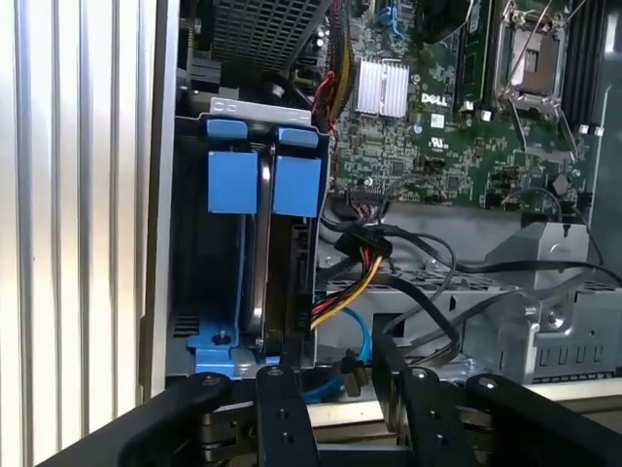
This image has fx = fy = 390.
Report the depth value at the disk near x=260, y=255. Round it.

18 centimeters.

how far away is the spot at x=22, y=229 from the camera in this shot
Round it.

29 centimeters.

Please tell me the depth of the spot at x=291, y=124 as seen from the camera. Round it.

17 centimeters.

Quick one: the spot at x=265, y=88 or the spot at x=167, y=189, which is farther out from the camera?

The spot at x=265, y=88.

